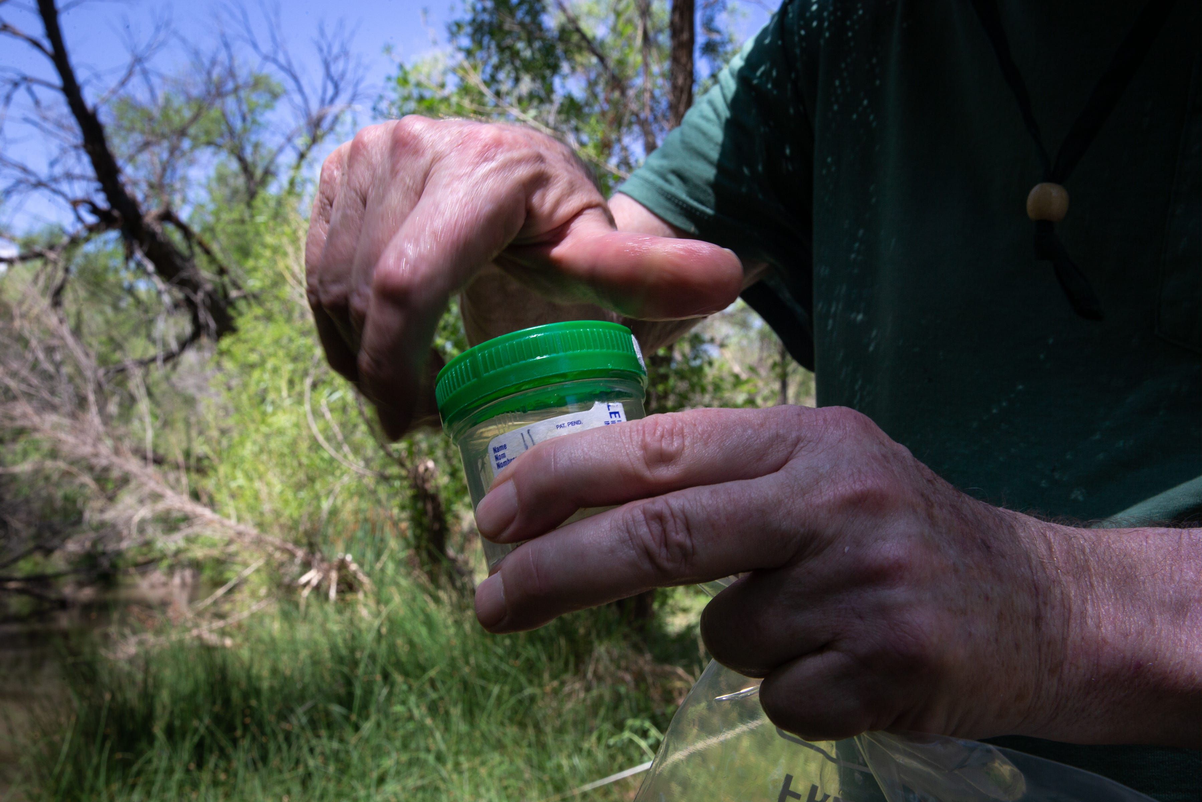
the clear plastic specimen jar at (537, 395) breadth ... 6.3cm.
max dimension of the ribbed jar lid ... 6.6cm.
camera range to the white label on jar at (549, 430) ... 24.0cm.
